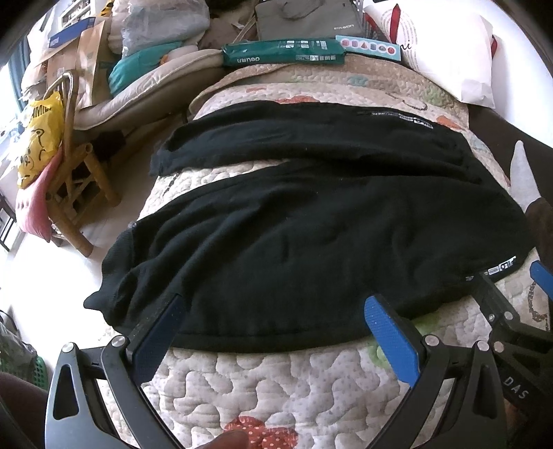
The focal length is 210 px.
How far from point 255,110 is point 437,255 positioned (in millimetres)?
307

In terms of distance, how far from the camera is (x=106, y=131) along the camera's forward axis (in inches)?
18.63

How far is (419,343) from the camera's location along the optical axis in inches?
2.32

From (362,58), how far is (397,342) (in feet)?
2.24

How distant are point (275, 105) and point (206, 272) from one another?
279 millimetres

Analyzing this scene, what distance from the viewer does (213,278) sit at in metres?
0.15

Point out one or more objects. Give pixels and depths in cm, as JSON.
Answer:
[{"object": "black pants", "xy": [311, 242], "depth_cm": 16.4}, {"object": "quilt", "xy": [277, 387], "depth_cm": 10.5}]

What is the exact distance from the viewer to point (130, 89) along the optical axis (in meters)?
0.38

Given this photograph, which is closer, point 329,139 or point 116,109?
point 329,139

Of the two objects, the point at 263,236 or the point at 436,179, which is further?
the point at 436,179

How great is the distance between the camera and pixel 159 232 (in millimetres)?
173

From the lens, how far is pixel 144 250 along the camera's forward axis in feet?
0.54

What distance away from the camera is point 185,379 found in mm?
107

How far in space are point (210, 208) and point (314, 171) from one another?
10.9 centimetres

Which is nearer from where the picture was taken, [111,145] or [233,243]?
[233,243]

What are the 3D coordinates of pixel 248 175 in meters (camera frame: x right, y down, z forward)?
(-0.027, -0.057, 0.208)

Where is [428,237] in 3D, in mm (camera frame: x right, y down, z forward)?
(144, 5, 162)

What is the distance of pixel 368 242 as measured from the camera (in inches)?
6.43
